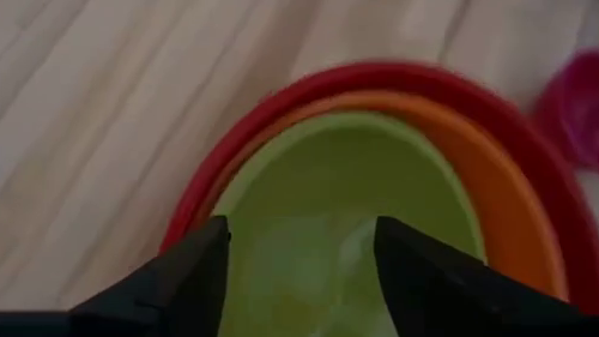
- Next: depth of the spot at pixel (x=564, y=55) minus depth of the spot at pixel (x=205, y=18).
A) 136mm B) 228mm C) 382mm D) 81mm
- A
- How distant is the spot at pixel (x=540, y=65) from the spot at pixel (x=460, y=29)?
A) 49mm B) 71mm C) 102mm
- C
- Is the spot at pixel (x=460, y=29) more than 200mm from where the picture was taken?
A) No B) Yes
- B
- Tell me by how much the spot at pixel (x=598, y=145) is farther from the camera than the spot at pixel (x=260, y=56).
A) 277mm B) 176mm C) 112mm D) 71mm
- D
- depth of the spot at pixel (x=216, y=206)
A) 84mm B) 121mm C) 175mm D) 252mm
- C
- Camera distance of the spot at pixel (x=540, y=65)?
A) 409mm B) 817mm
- A
